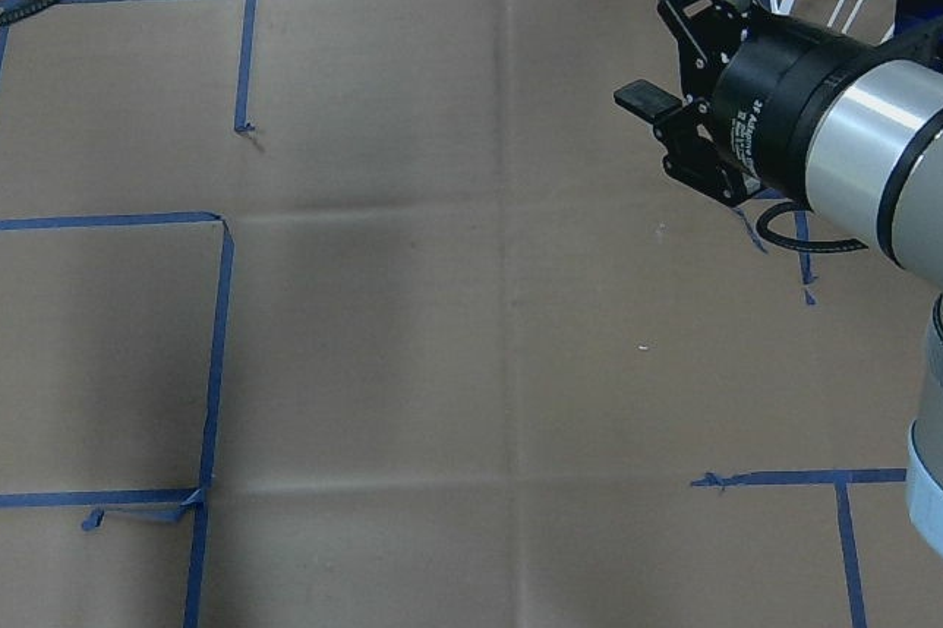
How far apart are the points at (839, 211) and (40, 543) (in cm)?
66.2
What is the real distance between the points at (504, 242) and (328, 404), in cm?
19.8
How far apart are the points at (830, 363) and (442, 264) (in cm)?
32.4
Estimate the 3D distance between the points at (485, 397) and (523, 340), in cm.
5.7
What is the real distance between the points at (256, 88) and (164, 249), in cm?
17.2
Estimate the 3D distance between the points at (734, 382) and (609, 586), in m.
0.18
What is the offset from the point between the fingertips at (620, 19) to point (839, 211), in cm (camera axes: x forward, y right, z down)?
-15.2, 6.9, 10.8
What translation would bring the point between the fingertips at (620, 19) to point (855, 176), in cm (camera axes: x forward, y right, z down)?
-16.8, 7.0, 9.4
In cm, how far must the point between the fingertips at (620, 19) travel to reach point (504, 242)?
33.4
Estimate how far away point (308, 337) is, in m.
0.84
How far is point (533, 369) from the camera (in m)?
0.82
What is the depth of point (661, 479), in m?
0.78
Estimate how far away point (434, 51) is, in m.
0.95
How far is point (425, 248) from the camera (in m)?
0.87
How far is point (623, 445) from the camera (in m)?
0.79
